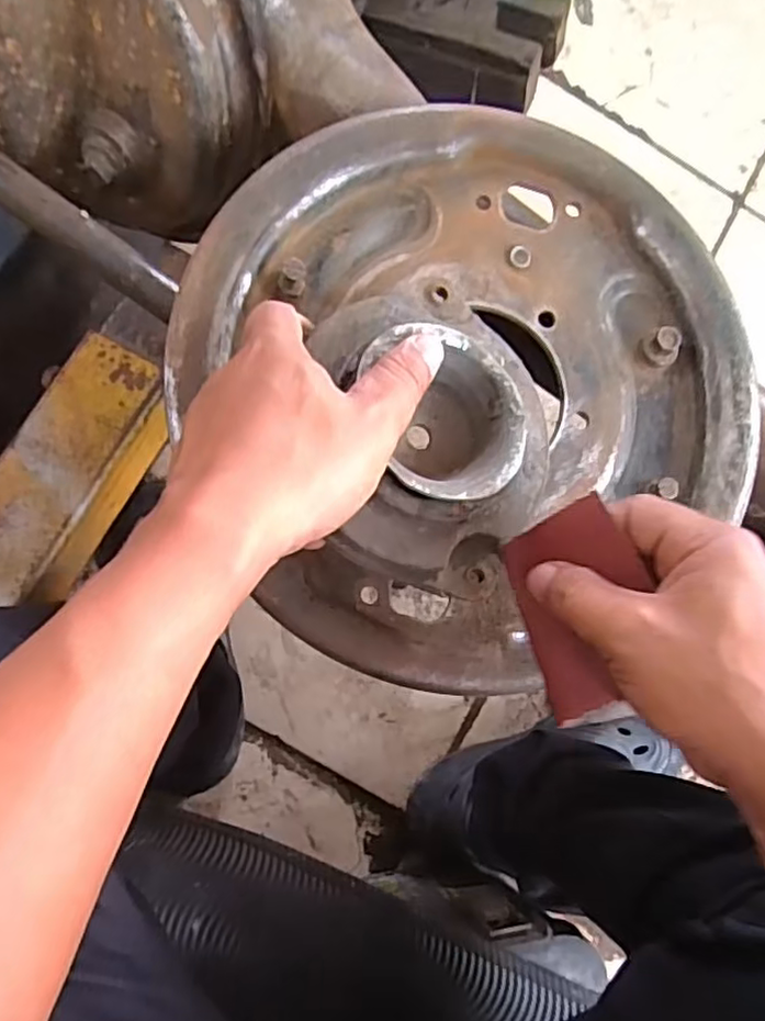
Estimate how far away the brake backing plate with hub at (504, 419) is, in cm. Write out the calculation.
Endpoints: (163, 401), (759, 401)
True span ≈ 28.3 cm
Apparent span = 759 − 163 = 596 px
Focal length ≈ 690 px
Depth = focal length × true span ÷ apparent span = 690 × 28.3 ÷ 596 = 32.8 cm
